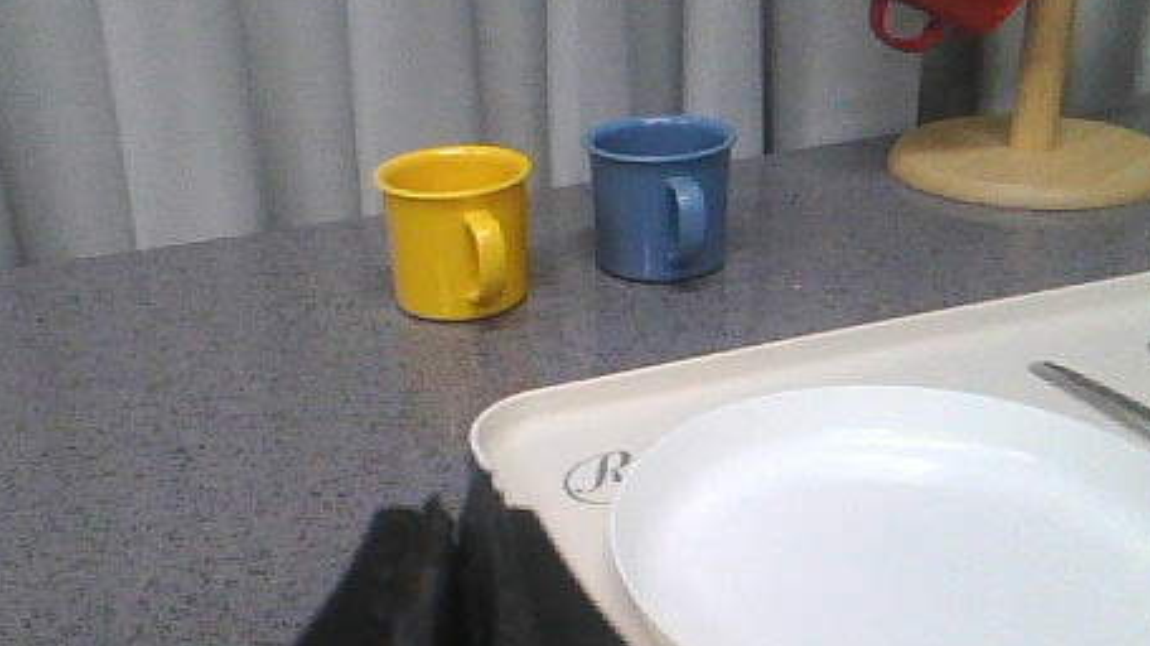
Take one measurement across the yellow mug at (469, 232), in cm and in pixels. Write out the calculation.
True size ≈ 6.7 cm
Opposite edges: (389, 232), (525, 232)
Apparent size = 525 - 389 = 136 px
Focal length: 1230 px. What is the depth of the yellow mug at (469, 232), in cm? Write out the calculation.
Distance = focal length * true size / apparent size = 1230 * 6.7 / 136 = 60.6 cm
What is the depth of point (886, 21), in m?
0.727
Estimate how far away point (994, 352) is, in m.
0.534
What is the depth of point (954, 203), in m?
0.710
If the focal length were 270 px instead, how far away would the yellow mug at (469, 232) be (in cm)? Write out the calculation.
Distance = focal length * true size / apparent size = 270 * 6.7 / 136 = 13.3 cm
